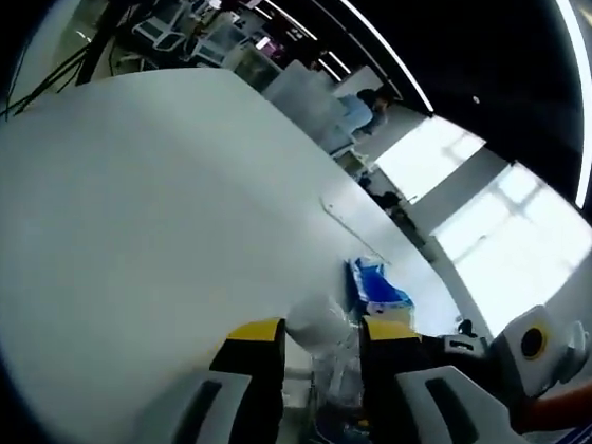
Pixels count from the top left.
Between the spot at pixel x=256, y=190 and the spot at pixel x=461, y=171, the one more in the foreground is the spot at pixel x=256, y=190.
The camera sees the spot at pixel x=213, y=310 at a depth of 0.14 m.
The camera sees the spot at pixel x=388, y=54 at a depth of 3.36 m.
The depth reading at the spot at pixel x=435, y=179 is 2.94 m.
